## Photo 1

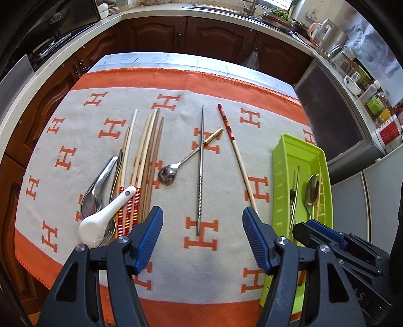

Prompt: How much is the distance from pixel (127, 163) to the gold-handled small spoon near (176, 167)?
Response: I get 7.8 centimeters.

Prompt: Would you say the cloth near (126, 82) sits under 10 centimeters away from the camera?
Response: nope

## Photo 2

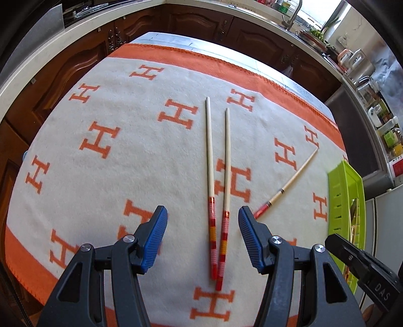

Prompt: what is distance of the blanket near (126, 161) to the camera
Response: Its depth is about 16.0 centimeters.

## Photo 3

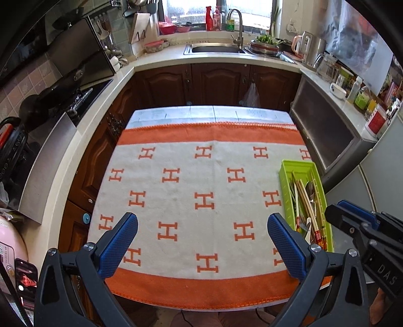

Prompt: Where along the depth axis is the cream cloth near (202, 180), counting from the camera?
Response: Its depth is about 40.0 centimeters.

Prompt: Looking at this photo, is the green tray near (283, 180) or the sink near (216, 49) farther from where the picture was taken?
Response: The sink, by depth.

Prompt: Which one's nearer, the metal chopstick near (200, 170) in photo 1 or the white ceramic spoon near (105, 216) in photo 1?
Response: That's the white ceramic spoon.

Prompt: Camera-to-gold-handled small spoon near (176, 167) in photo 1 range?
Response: Estimated at 22.8 centimeters.

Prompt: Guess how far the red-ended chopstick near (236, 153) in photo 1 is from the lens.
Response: 25.4 centimeters.

